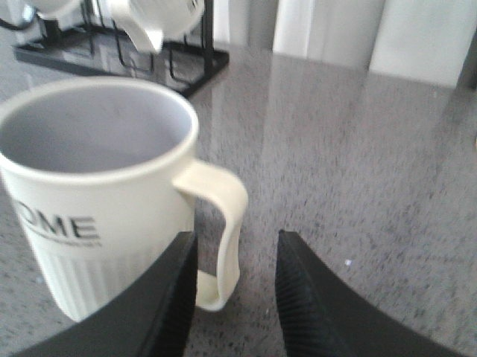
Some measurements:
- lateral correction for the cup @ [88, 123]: left
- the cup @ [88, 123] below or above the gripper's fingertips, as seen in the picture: above
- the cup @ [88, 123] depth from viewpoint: 191 mm
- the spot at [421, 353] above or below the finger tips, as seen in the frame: below
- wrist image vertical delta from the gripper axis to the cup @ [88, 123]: 27 mm up
